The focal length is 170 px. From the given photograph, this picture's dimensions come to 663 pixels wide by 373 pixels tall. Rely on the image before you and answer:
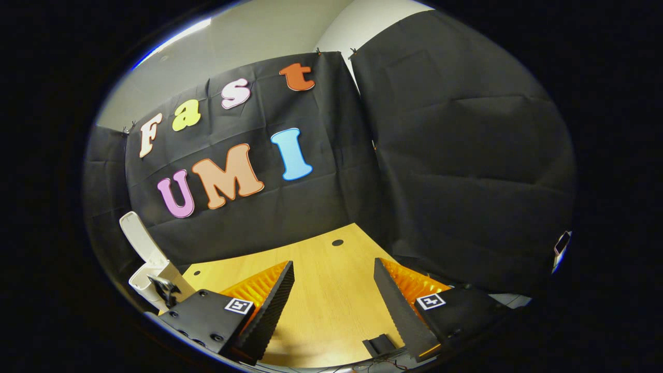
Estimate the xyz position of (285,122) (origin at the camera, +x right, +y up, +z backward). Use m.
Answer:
(-0.233, 0.509, -0.833)

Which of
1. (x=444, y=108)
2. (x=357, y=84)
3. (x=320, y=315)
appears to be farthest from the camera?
(x=357, y=84)

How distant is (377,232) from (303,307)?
2.628 feet

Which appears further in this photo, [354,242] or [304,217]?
[304,217]

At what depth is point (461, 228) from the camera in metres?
0.629

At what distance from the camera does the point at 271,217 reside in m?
0.903

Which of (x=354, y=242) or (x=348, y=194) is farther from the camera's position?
(x=348, y=194)

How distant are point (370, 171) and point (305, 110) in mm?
564

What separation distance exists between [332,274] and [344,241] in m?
0.248

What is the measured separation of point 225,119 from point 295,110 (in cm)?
41.5

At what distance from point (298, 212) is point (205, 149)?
0.685m

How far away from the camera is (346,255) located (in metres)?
0.654

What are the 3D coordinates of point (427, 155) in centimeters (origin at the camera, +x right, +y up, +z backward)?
(46.0, 24.6, -66.2)

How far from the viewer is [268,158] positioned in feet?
2.771

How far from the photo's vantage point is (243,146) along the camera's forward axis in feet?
2.618

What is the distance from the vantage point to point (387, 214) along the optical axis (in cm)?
108.3

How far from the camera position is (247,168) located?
2.721 feet

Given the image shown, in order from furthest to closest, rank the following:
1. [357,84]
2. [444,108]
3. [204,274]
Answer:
[357,84] > [204,274] > [444,108]

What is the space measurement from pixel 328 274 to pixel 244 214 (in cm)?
59.2

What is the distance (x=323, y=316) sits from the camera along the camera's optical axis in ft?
1.183

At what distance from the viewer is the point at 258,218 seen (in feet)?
2.912

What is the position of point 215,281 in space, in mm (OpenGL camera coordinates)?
(-525, -419, -585)

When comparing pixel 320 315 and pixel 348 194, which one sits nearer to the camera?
pixel 320 315
